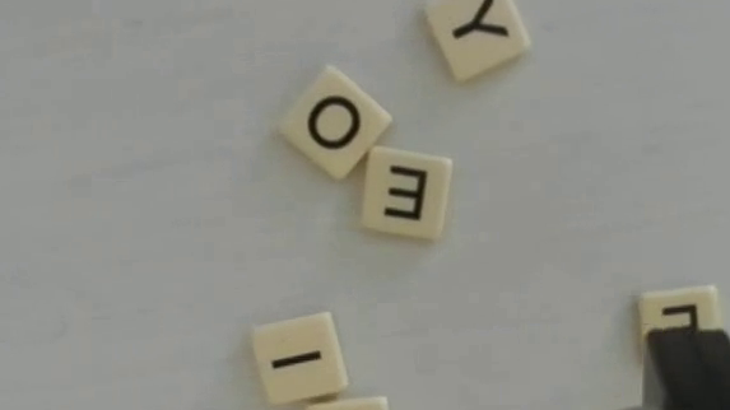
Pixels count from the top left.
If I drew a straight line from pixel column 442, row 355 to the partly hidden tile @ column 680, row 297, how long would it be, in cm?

About 5.8 cm.

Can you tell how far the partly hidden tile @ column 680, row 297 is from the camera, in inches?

8.3 in from the camera.

